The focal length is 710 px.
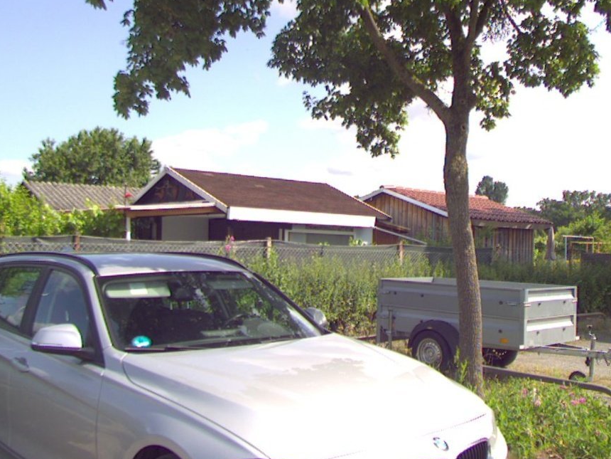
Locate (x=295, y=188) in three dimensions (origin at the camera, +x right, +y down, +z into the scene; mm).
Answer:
(-211, -900, 16031)

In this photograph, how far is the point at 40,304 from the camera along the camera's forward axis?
4825 millimetres

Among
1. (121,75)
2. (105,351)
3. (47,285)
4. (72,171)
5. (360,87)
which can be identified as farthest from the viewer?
(72,171)

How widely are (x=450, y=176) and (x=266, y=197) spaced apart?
8433 mm

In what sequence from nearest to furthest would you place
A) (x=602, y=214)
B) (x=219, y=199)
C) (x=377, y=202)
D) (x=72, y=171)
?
(x=219, y=199), (x=377, y=202), (x=72, y=171), (x=602, y=214)

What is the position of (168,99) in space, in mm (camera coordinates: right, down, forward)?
(-1024, -931, 5295)

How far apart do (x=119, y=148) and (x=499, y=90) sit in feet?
158

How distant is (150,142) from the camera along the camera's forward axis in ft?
169

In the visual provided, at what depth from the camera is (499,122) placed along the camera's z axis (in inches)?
334

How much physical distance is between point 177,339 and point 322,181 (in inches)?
509

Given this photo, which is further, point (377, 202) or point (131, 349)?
point (377, 202)

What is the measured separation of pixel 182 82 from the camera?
16.9 ft

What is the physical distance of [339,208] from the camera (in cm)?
1534

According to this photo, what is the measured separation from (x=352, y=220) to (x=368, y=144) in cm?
573

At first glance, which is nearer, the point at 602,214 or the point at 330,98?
the point at 330,98

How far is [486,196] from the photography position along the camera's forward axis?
855 inches

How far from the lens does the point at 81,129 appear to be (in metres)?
49.9

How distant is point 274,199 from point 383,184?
507cm

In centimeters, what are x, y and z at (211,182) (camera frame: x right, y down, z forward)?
(-192, -91, 1442)

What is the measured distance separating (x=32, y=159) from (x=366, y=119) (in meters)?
46.8

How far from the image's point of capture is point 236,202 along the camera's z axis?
44.1 ft

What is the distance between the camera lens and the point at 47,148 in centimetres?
5031
